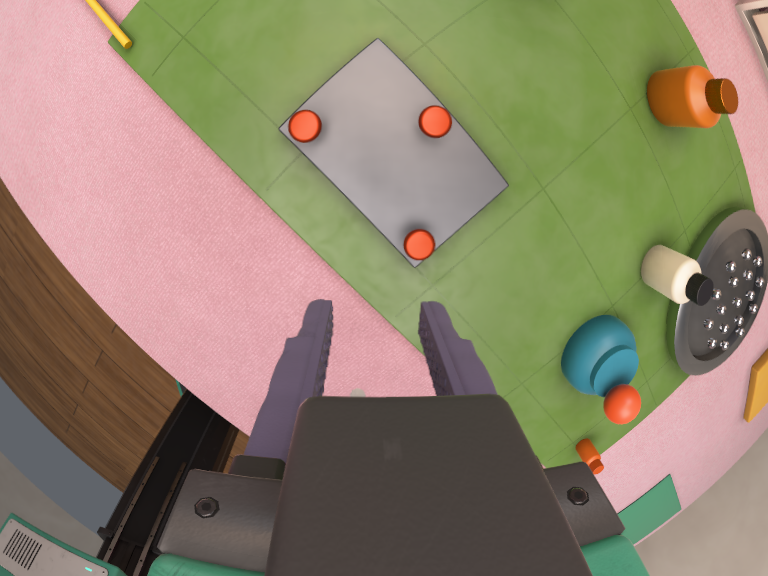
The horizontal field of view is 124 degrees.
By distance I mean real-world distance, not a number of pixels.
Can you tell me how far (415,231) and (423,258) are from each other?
0.081 feet

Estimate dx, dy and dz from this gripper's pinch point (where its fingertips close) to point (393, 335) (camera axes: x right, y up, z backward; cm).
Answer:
(1.4, -3.8, -21.2)

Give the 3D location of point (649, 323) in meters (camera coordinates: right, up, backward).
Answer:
(0.361, -0.048, -0.387)

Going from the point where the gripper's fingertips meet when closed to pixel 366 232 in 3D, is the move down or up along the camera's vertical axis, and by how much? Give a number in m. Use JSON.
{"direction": "up", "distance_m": 0.066}

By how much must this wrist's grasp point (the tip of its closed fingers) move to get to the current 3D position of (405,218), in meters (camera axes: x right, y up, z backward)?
(0.023, 0.076, -0.145)

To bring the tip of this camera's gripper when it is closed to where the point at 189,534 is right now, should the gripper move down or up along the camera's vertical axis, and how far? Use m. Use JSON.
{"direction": "down", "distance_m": 0.027}

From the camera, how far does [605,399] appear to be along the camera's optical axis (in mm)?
343

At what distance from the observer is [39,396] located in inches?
53.52

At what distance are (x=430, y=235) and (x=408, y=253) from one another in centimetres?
2.4

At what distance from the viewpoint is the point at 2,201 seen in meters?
0.947

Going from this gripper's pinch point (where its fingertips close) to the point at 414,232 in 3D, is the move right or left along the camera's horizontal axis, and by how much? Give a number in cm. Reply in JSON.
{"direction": "right", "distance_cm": 2.9}

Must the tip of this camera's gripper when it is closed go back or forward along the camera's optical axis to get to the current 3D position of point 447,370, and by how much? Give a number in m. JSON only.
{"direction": "back", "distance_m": 0.056}

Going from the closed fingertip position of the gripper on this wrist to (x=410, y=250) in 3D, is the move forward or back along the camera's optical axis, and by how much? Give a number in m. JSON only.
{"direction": "forward", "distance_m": 0.133}

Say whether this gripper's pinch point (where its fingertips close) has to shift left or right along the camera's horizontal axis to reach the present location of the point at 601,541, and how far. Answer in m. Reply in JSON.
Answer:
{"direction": "right", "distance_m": 0.041}

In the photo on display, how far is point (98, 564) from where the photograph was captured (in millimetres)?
249

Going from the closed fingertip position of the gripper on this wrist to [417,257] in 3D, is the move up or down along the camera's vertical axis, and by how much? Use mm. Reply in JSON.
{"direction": "up", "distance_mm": 40}

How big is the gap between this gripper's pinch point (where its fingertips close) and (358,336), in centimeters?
21.6

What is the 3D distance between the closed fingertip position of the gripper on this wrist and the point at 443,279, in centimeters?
19.5

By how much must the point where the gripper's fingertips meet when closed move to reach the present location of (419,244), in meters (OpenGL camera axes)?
(0.034, 0.051, -0.132)

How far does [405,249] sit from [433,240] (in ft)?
0.083
